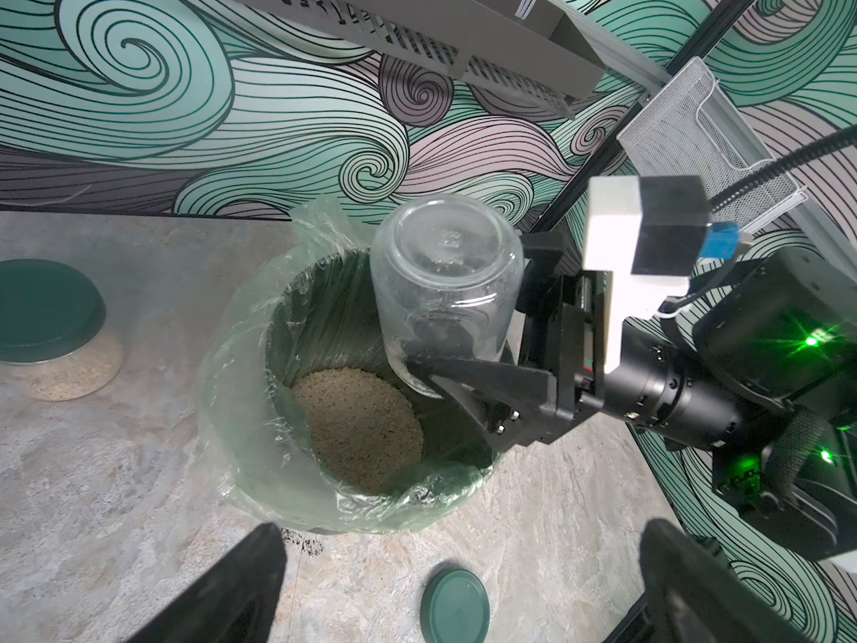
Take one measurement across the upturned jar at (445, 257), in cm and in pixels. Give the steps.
Actual size ≈ 8.5 cm
Edge pixels: (434, 196), (464, 357)
Size in pixels = √((464 - 434)² + (357 - 196)²) = 164 px
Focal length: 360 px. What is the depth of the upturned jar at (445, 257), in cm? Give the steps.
Distance from the camera = focal length × actual size / size in pixels = 360 × 8.5 / 164 = 18.7 cm
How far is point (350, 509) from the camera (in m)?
0.20
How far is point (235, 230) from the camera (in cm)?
53.0
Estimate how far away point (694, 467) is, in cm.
71.0
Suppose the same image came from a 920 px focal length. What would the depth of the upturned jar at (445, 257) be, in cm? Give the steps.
Distance from the camera = focal length × actual size / size in pixels = 920 × 8.5 / 164 = 47.7 cm
